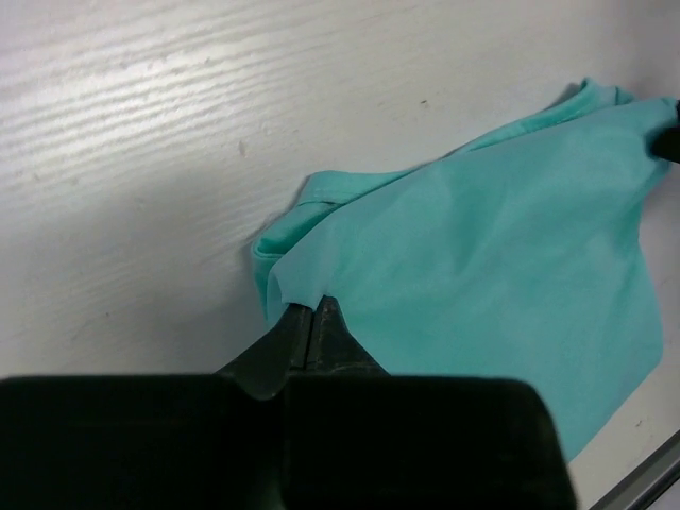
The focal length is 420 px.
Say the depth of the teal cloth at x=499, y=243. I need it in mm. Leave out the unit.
202
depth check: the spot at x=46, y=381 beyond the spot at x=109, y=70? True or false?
False
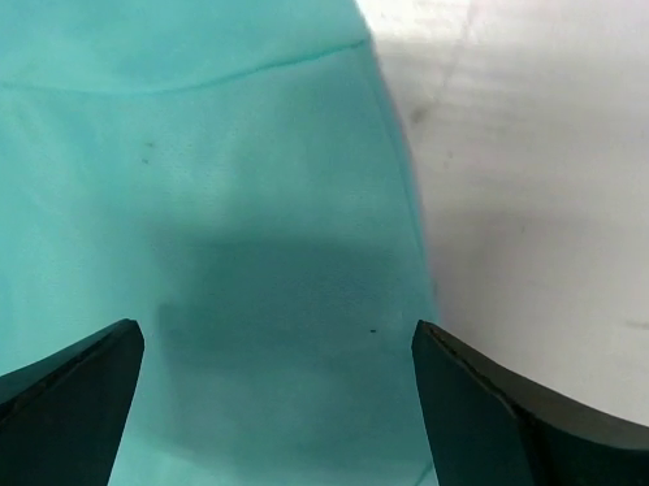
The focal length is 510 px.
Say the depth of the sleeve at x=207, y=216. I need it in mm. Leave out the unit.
164
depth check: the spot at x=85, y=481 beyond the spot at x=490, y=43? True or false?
False
